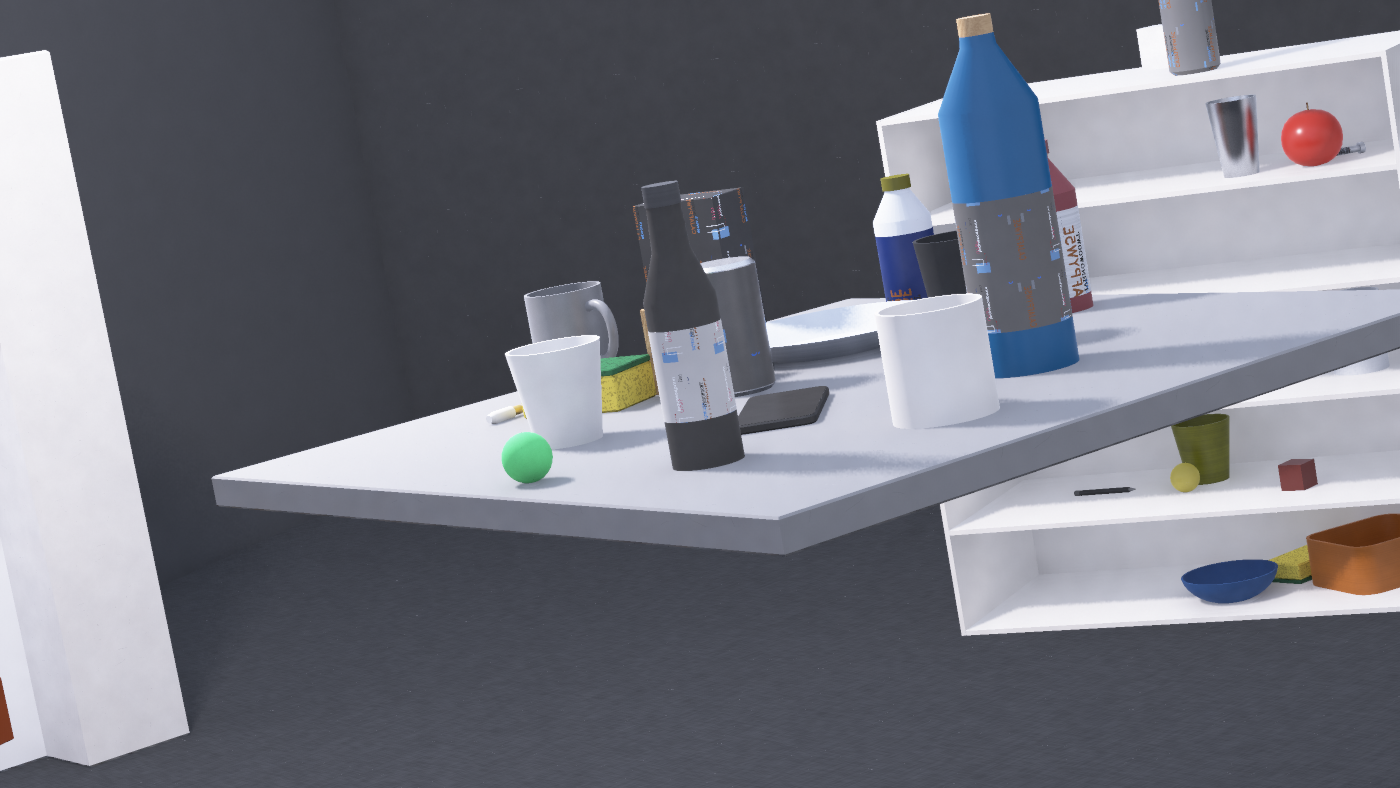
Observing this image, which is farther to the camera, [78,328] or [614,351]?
[78,328]

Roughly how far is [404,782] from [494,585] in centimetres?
125.1

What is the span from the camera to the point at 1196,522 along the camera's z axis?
468.9 cm

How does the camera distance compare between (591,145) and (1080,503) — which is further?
(591,145)

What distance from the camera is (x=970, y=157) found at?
2667mm

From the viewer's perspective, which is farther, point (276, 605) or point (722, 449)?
point (276, 605)

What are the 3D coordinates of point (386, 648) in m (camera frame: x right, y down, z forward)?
(-0.520, 0.422, 5.155)

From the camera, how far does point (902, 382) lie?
8.278 ft

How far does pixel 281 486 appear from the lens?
111.72 inches

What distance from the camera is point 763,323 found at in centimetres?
286.5

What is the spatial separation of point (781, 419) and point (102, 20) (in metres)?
3.726

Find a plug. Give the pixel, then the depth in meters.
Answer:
(504, 414), 2.957 meters

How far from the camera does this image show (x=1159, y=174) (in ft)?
14.801

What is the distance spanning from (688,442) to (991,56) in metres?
0.450

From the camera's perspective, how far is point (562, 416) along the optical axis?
107.58 inches

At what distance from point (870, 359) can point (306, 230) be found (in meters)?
3.834

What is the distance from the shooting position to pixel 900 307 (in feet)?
8.466

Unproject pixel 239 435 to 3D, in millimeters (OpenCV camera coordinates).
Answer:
(-942, 85, 6352)

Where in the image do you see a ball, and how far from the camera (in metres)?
(527,457), 2.568 metres
